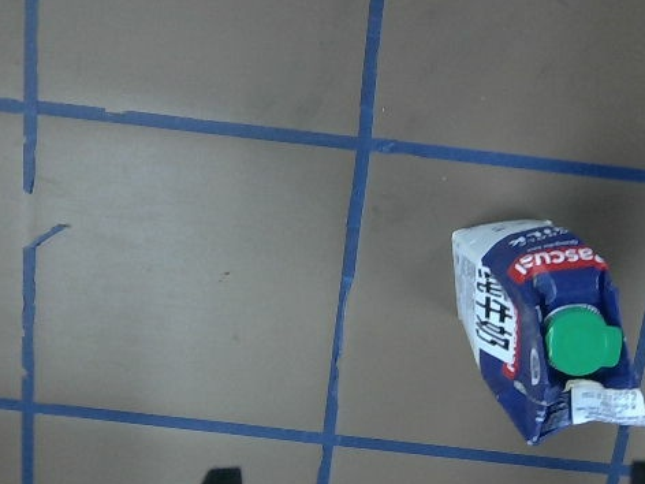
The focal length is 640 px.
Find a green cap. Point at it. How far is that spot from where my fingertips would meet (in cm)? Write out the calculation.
Where the fingertips would meet: at (432, 477), depth ≈ 16.0 cm
Green cap: at (584, 345), depth ≈ 29.8 cm
Ahead = object depth - fingertip depth = 29.8 - 16.0 = 13.8 cm
Right of the fingertips ≈ 8.1 cm
Down from the fingertips ≈ -1.3 cm
Distance = √(ahead² + right² + down²) = √(13.8² + 8.1² + (-1.3)²) = 16.1 cm
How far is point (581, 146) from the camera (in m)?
0.467
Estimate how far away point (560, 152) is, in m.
0.468
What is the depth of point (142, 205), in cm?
47.7
